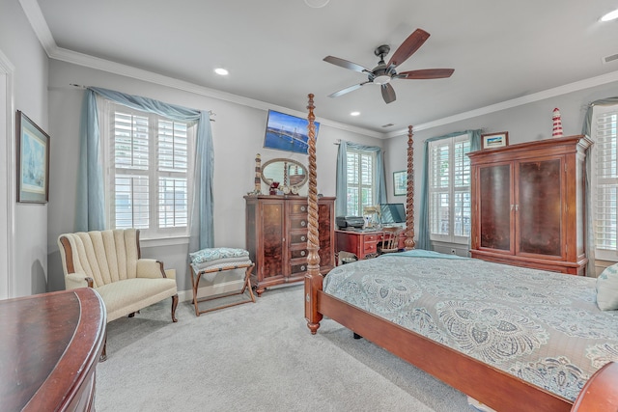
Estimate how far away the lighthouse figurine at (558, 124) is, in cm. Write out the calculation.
Endpoints: (557, 107), (557, 137)
Actual size: about 37.3 cm
Size in pixels = 137 - 107 = 30 px
Focal length: about 260 px
Depth = focal length * actual size / size in pixels = 260 * 37.3 / 30 = 323.3 cm
